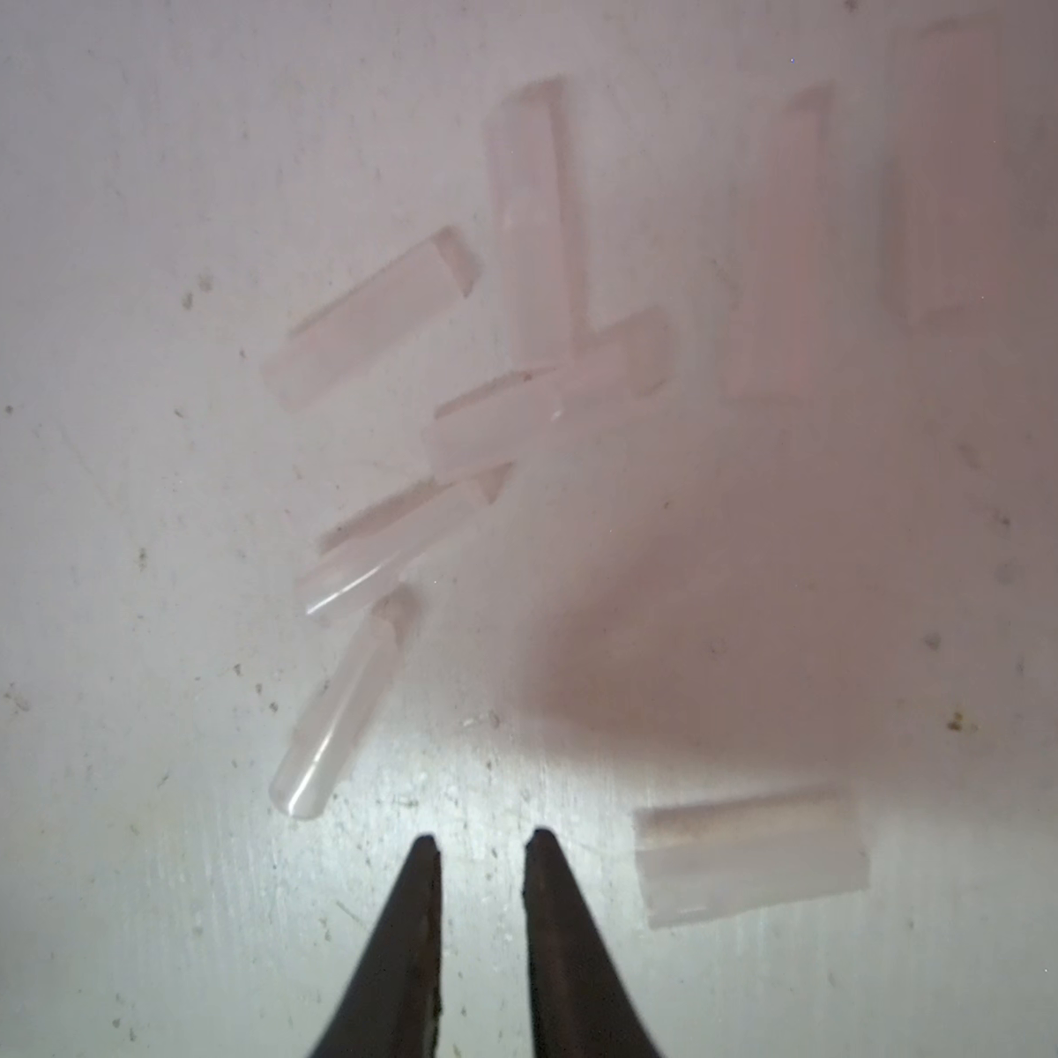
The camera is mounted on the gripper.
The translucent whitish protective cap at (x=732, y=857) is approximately 0.021 m in width.
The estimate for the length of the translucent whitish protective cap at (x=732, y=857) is 0.043 m.
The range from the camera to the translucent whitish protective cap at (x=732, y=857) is 0.119 m.
